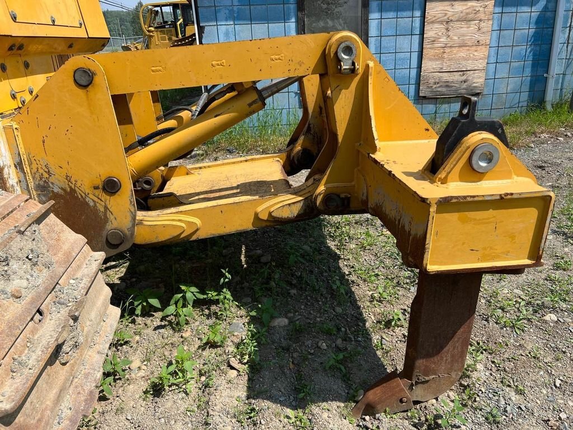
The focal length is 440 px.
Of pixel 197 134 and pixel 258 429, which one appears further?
pixel 197 134

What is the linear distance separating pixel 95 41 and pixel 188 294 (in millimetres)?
1922

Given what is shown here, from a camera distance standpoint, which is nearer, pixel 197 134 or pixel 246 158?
pixel 197 134

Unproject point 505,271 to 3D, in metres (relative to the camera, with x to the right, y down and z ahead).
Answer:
(0.75, 0.19, 1.53)

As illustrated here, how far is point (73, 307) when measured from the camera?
1438mm

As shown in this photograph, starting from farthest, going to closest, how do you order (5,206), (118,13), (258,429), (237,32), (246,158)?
(118,13), (237,32), (246,158), (258,429), (5,206)

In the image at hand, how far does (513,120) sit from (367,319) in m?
5.36

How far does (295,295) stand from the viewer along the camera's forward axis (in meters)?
2.68

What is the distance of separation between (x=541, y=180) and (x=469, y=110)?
3612 millimetres

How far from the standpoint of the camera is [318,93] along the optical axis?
2.90 m

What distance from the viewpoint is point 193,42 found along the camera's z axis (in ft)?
33.2

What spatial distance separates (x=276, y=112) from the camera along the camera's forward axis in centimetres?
636

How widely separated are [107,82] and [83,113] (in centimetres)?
17

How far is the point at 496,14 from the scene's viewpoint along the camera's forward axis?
611cm

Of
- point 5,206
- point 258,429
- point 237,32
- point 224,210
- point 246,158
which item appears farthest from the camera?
point 237,32

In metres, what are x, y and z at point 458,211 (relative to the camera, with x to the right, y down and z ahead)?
(0.54, -0.01, 1.40)

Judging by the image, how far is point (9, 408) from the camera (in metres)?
1.09

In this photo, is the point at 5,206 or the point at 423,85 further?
the point at 423,85

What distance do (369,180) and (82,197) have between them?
51.2 inches

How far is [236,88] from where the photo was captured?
2.38 m

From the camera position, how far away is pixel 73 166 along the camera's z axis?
196cm

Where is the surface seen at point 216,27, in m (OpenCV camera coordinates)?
(-0.93, -2.49, 5.90)

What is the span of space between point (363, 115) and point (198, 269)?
61.8 inches
